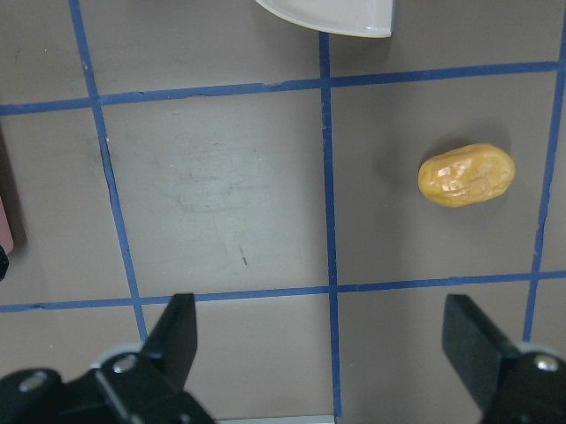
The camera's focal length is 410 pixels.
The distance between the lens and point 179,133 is 17 in.
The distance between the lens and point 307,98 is 17 in.
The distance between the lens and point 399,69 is 16 in.
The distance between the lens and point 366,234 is 18 in.
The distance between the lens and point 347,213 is 18 in.
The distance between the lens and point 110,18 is 16 in.
